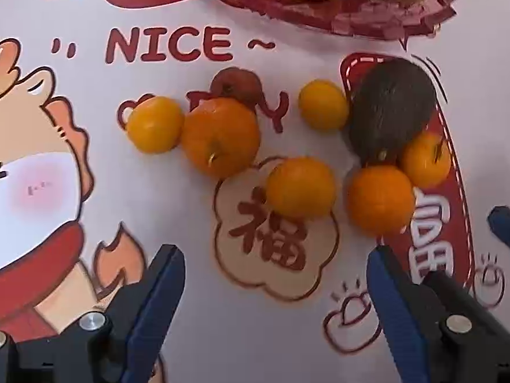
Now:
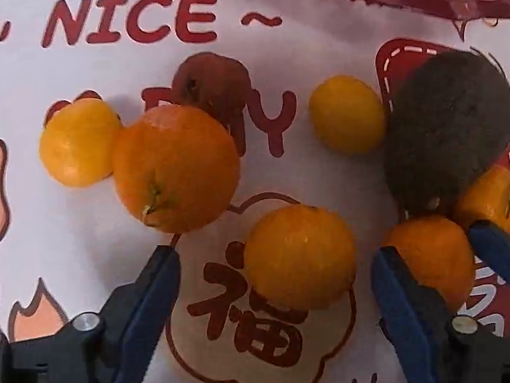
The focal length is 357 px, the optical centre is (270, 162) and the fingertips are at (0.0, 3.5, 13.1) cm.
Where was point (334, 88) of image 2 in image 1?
[313, 88]
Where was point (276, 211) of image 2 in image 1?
[283, 166]
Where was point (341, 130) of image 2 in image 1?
[319, 115]
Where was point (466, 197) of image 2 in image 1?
[407, 152]
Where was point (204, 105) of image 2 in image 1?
[238, 100]
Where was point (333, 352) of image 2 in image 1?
[327, 261]
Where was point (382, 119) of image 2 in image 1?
[347, 107]
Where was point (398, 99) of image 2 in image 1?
[357, 94]
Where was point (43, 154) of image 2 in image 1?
[132, 133]
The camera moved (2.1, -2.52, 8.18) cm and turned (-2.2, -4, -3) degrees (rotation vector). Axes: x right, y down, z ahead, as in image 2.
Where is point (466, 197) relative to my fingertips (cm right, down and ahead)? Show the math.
Same point in image 1: (407, 152)
Lens distortion: large, but it has little effect on this depth
Corrected for the turn = (407, 152) rotated by (2.2, 4, 3) degrees = (437, 146)
Shift in y = 146 - 197 = -51 px
Pixels from centre = 146 - 162 = -16 px
Depth = (focal length * move down - pixels from centre * move ahead) / shift = (357 * (-2.52) - (-16) * 8.18) / (-51) = (-899.64 - (-130.88)) / (-51) = -768.76 / (-51) = 15.1 cm
Right of the camera: about 9.3 cm
Down from the camera: about 1.7 cm
Offset = (right, down, depth) - fingertips = (9.3, 1.7, 15.1) - (0.0, 3.5, 13.1) = (9.3, -1.8, 2.0) cm
Between the fingers? no
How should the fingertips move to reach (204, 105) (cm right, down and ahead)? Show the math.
Same point in image 1: (238, 100)
Lens distortion: small
Corrected for the turn = (238, 100) rotated by (2.2, 4, 3) degrees = (267, 85)
Shift in x = 267 - 204 = 63 px
Pixels from centre = 267 - 270 = -3 px
Depth = (focal length * move right - pixels from centre * move ahead) / shift = (357 * 2.1 - (-3) * 8.18) / 63 = (749.7 - (-24.54)) / 63 = 774.24 / 63 = 12.3 cm
Right of the camera = (x - centre x) * depth / focal length = (204 - 270) * 12.3 / 357 = -2.3 cm
Down from the camera = (y - centre y) * depth / focal length = (105 - 162) * 12.3 / 357 = -2.0 cm
Offset = (right, down, depth) - fingertips = (-2.3, -2.0, 12.3) - (0.0, 3.5, 13.1) = (-2.3, -5.5, -0.8) cm
Between the fingers? no
